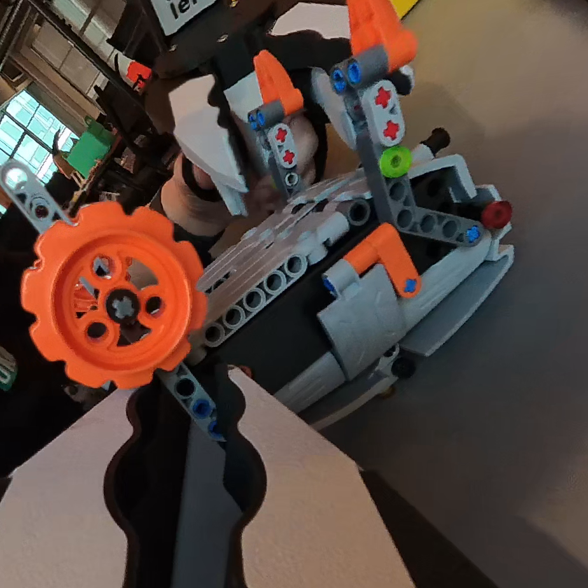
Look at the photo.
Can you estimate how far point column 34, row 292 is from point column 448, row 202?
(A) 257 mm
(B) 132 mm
(B)
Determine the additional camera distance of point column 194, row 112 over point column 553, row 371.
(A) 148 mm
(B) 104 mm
(B)
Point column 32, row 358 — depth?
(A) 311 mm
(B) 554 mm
(A)
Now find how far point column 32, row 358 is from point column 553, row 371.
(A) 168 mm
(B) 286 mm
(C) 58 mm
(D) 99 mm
(B)
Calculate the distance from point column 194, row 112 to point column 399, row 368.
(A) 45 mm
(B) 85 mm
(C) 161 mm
(C)
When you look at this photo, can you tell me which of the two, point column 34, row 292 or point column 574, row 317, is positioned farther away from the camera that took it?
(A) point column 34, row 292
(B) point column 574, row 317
(B)
